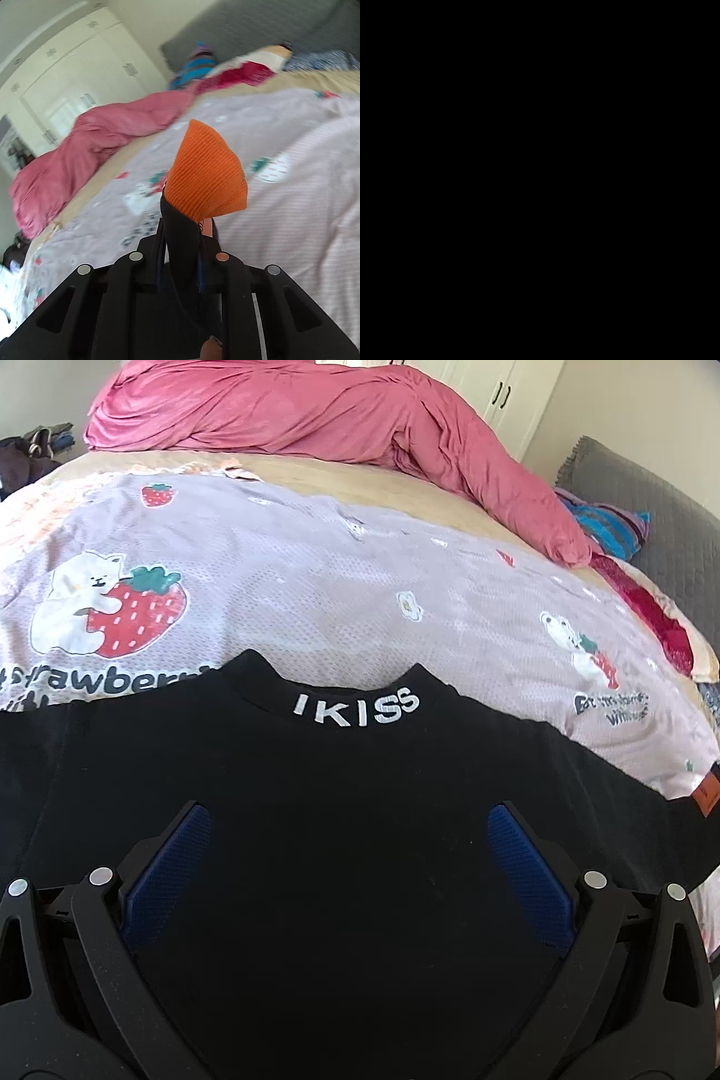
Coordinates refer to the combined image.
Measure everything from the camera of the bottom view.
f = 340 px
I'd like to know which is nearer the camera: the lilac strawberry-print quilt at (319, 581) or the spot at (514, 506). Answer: the lilac strawberry-print quilt at (319, 581)
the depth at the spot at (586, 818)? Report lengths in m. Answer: about 0.223m
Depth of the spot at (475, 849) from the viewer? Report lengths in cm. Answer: about 18.7cm
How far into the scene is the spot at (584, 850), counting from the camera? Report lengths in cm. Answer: about 20.4cm
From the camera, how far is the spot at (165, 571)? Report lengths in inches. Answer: about 10.3in
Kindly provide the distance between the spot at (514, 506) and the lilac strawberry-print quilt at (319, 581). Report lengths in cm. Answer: about 79.6cm
